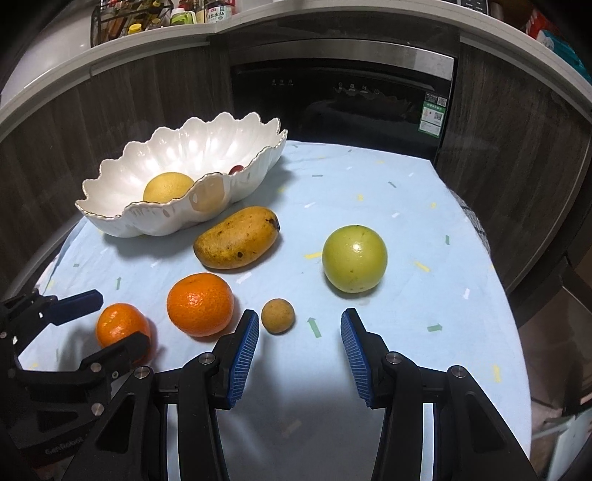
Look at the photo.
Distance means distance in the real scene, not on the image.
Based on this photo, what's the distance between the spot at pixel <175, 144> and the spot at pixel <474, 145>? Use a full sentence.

Between the spot at pixel <175, 144> and the spot at pixel <474, 145>, the distance is 53.9 centimeters.

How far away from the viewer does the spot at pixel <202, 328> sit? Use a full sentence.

The range from the camera to the spot at pixel <202, 328> is 12.7 centimeters.

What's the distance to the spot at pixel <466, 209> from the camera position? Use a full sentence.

The spot at pixel <466, 209> has a depth from the camera of 25.0 centimeters.

